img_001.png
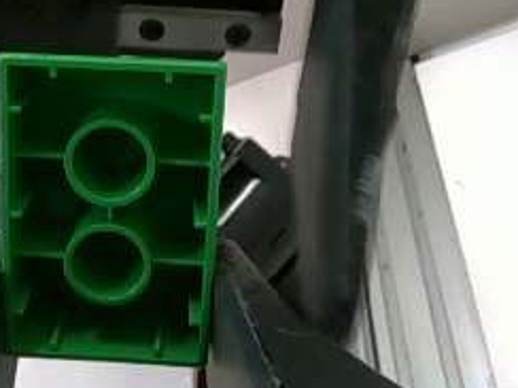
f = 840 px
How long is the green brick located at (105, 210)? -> 4.6 cm
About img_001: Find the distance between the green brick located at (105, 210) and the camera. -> 12.1 cm
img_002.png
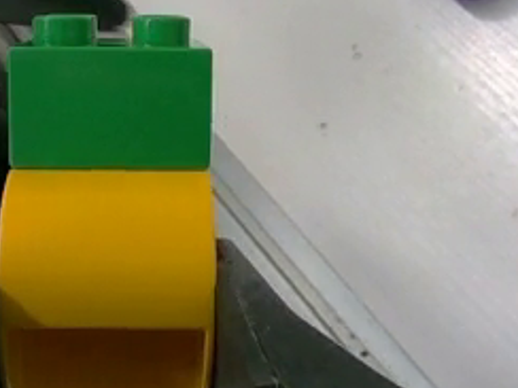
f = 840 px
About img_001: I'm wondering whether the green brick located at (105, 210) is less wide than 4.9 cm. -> Yes
